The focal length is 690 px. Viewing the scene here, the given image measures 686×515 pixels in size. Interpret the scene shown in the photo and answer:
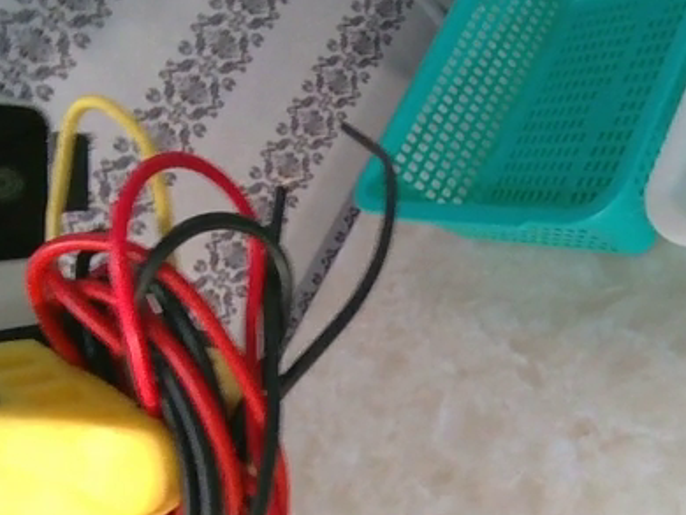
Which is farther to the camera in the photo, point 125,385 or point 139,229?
point 139,229

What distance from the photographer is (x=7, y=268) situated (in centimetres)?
19.2

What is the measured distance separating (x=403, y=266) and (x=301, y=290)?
19.5 cm

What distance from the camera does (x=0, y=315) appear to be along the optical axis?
19.7 cm

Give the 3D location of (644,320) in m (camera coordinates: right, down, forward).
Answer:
(0.205, 0.043, 0.451)

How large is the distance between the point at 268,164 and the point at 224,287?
145 mm

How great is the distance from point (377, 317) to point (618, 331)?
252mm

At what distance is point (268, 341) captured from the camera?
135 millimetres

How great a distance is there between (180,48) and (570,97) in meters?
0.388

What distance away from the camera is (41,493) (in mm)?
128

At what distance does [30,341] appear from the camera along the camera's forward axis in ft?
0.555

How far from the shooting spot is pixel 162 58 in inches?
28.10

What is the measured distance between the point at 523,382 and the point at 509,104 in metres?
0.288

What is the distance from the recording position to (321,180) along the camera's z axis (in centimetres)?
83.3

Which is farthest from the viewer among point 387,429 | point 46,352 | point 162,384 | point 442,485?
point 387,429

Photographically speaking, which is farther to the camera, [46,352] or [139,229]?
[139,229]

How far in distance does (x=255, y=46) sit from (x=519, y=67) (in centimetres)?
28.7

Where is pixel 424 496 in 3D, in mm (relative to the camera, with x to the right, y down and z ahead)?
(61, 180, 508)

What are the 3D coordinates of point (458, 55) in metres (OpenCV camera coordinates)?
(0.105, -0.183, 0.630)

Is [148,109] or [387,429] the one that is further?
[148,109]

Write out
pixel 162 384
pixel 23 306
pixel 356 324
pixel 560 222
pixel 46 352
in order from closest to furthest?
1. pixel 162 384
2. pixel 46 352
3. pixel 23 306
4. pixel 560 222
5. pixel 356 324

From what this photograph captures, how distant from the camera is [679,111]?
0.384 metres

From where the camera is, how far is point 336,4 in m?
0.821
